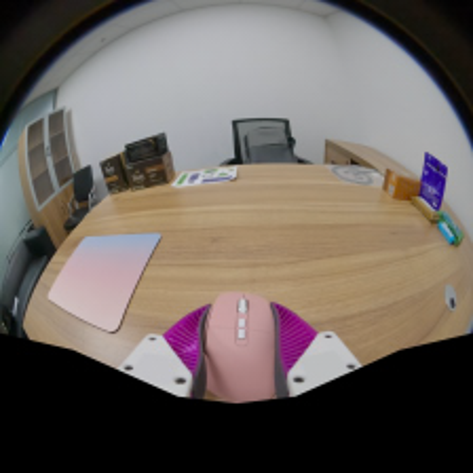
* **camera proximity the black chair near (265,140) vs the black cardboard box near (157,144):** the black cardboard box
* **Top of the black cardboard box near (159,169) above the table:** 3.4 inches
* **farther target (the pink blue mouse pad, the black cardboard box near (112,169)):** the black cardboard box
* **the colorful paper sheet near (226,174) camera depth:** 21.9 inches
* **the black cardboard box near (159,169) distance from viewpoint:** 20.8 inches
